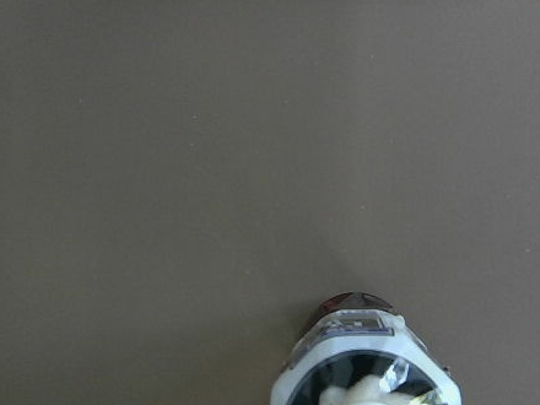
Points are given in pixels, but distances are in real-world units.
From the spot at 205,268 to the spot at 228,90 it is 11.6 cm.
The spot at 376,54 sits 36.2 cm from the camera.
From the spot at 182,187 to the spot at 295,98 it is 9.3 cm.
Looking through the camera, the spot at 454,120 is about 35.1 cm away.
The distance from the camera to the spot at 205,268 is 36.4 cm.
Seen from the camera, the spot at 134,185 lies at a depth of 37.6 cm.
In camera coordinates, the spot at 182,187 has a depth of 37.1 cm.
